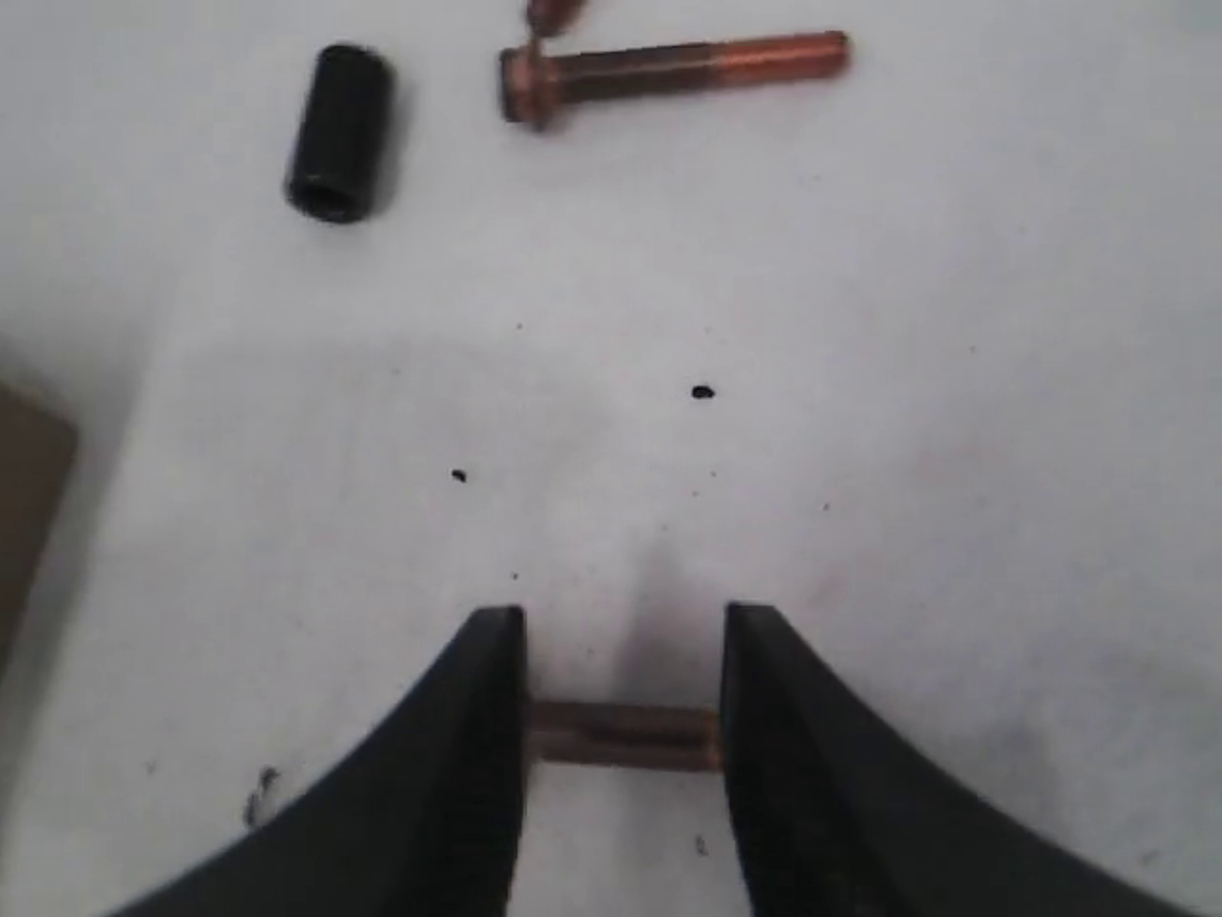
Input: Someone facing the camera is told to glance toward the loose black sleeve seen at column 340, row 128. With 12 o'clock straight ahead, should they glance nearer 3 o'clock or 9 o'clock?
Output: 3 o'clock
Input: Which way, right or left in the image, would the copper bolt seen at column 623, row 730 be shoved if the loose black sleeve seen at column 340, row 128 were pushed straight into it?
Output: right
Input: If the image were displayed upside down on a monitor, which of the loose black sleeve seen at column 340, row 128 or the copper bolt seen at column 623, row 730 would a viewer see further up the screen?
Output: the copper bolt
